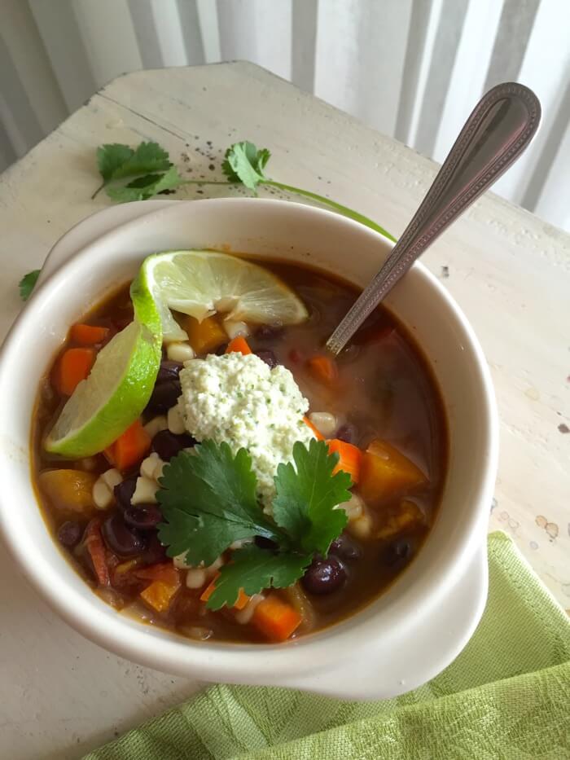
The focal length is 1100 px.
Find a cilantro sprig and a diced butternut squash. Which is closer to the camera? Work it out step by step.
Cilantro sprig: at (166, 179), depth ≈ 39.9 cm
Diced butternut squash: at (387, 472), depth ≈ 33.5 cm
Compare the depths: 33.5 < 39.9
Closer: diced butternut squash
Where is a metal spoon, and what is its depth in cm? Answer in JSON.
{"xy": [453, 189], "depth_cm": 31.6}
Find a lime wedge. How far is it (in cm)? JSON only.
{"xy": [214, 290], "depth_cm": 35.9}
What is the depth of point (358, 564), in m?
0.33
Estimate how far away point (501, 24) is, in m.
0.46
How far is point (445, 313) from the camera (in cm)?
33.3
